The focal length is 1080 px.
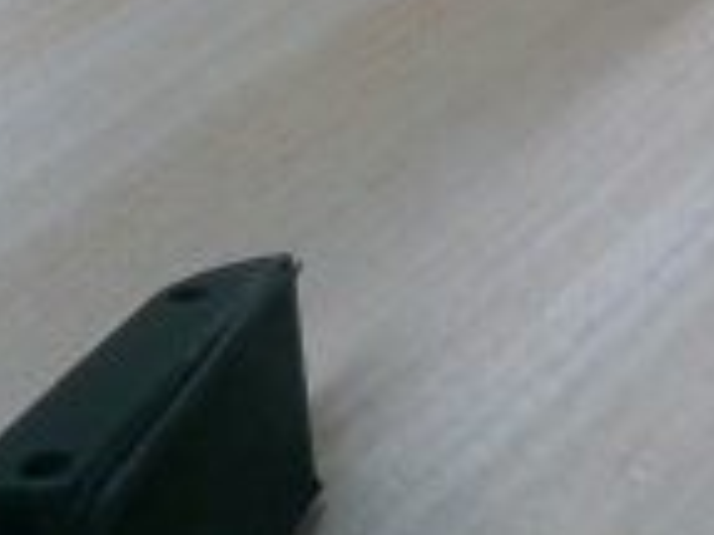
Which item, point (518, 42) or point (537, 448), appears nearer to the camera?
point (537, 448)

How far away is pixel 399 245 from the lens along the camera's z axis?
0.121m

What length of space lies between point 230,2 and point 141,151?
0.078 feet

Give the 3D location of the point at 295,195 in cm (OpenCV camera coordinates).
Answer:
(-0.6, -0.8, 12.6)

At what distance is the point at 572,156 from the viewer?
4.88 inches

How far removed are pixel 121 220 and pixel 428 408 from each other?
4.1 cm

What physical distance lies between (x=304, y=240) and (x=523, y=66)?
0.034 metres

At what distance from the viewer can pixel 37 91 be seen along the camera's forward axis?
0.138m

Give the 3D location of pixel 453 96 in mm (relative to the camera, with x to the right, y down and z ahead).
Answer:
(12, -21, 130)

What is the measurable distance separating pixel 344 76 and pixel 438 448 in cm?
4.9

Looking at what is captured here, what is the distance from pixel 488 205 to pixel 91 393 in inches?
2.31

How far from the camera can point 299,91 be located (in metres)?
0.133

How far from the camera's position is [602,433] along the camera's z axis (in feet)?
0.352

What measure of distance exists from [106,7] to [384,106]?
0.124 ft

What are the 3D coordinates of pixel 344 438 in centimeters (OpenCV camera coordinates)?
(-0.1, 1.7, 11.1)

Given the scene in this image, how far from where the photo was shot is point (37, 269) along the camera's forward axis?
0.125m

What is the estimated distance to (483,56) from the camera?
5.23 inches

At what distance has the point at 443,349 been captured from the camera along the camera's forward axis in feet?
0.375

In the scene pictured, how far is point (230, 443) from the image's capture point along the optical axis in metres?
0.081
